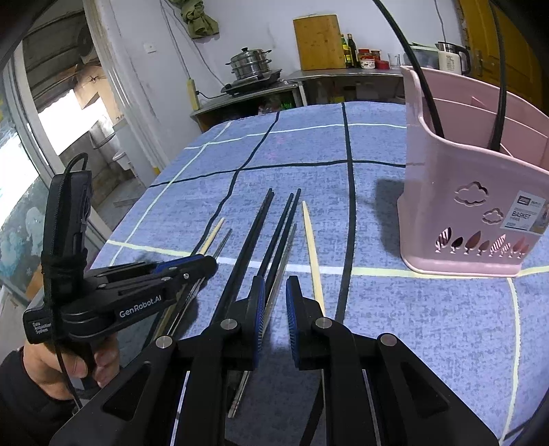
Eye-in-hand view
Based on this photo, what's the distance between pixel <311, 375> and the black chopsticks at pixel <253, 235>? Report lengths in centimeters. No need to be exact. Say it as you would aloud.
=> Fifteen centimetres.
How far away from the viewer does the black chopsticks at pixel <253, 235> sit? Report lengths in centimeters. No need to be exact. Say it as you would aloud.
=> Twenty-two centimetres.
Compute the depth of pixel <311, 375> in camera coordinates. Report lengths in centimeters. No need to be exact. Say it as you would aloud.
=> Twelve centimetres.
Which object lies further away from the lens, pixel <272, 293> or pixel <292, 59>?
=> Pixel <292, 59>.
Work out how far pixel <316, 126> is from the camera's viewpoint. Report lengths in centimeters. No need to be exact. Say it as you would aloud.
=> Thirty-eight centimetres.
How far is pixel <316, 126> to pixel <292, 59>? Report lengths in centimeters. No need to be exact. Say it as you would aloud.
=> One hundred thirty-two centimetres.
Estimate the distance between the camera and pixel <339, 150>. Report lengths in centimeters. No need to be exact. Say it as you would aloud.
=> Twenty-eight centimetres.
Camera distance of pixel <227, 281>? Report lengths in centimeters. No need to be exact. Say it as you would aloud.
=> Nineteen centimetres.
